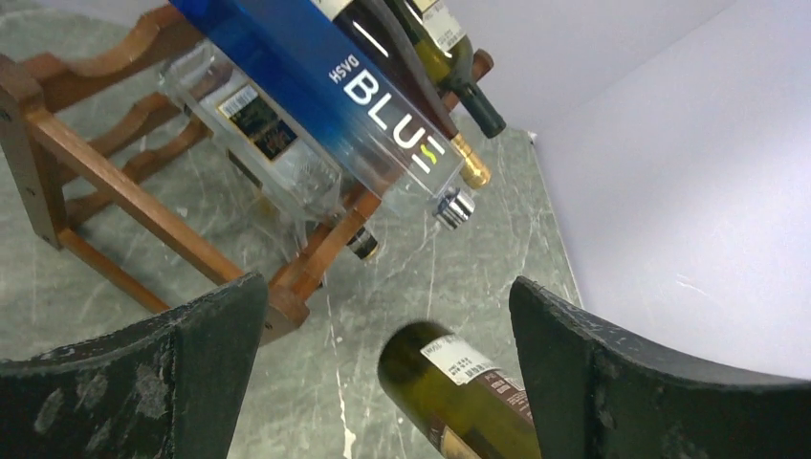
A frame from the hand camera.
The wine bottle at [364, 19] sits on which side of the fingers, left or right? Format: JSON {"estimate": "left"}
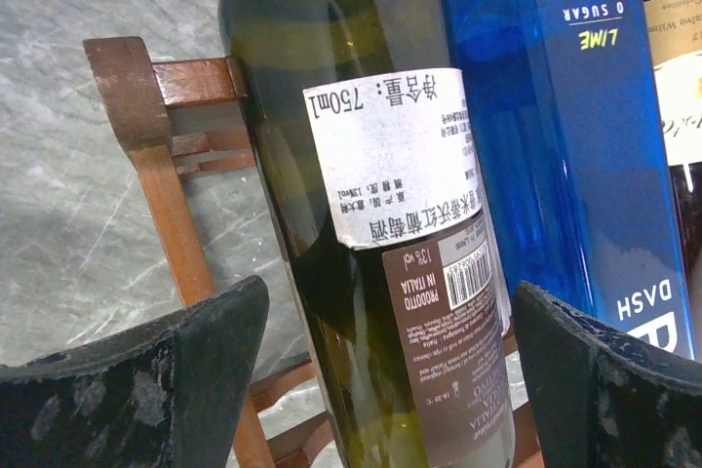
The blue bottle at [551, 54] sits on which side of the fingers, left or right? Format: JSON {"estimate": "right"}
